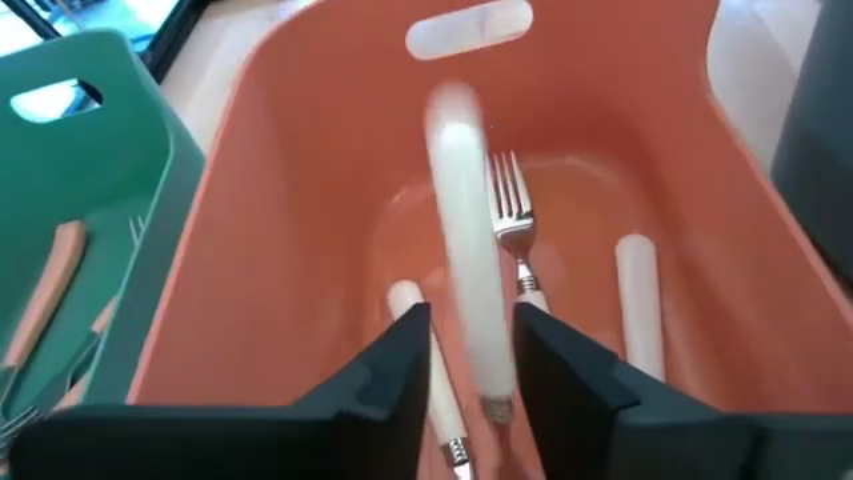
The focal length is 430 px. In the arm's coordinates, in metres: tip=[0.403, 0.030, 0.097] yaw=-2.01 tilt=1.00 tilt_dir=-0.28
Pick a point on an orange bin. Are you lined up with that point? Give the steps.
Orange bin: pixel (312, 227)
Where the gripper would land, going straight down: (472, 324)
Gap right in the picture: about -0.079 m
Gap up in the picture: about 0.078 m
Picture right, in the arm's axes = (cos(yaw), sin(yaw)) = (cos(-2.01), sin(-2.01)) = (-0.425, -0.905)
Picture up, in the arm's axes = (-sin(yaw), cos(yaw)) = (0.905, -0.425)
Move = gap right * picture right + gap up * picture up = -0.079 * (-0.425, -0.905) + 0.078 * (0.905, -0.425) = (0.104, 0.038) m
New position = tip + move = (0.403, 0.030) + (0.104, 0.038) = (0.507, 0.068) m
Distance to move = sqrt(0.104^2 + 0.038^2) = 0.111 m
Lined up (within 0.02 m)? 0.111 >= 0.02, so no
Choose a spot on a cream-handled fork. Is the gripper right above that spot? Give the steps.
Cream-handled fork: pixel (513, 222)
Where the gripper would land, going straight down: (472, 324)
Gap right in the picture: about 0.014 m
Gap up in the picture: about 0.099 m
Picture right, in the arm's axes = (cos(yaw), sin(yaw)) = (cos(-2.01), sin(-2.01)) = (-0.425, -0.905)
Picture up, in the arm's axes = (-sin(yaw), cos(yaw)) = (0.905, -0.425)
Move = gap right * picture right + gap up * picture up = 0.014 * (-0.425, -0.905) + 0.099 * (0.905, -0.425) = (0.084, -0.055) m
New position = tip + move = (0.403, 0.030) + (0.084, -0.055) = (0.487, -0.025) m
Distance to move = sqrt(0.084^2 + (-0.055)^2) = 0.100 m
Lined up (within 0.02 m)? 0.100 >= 0.02, so no
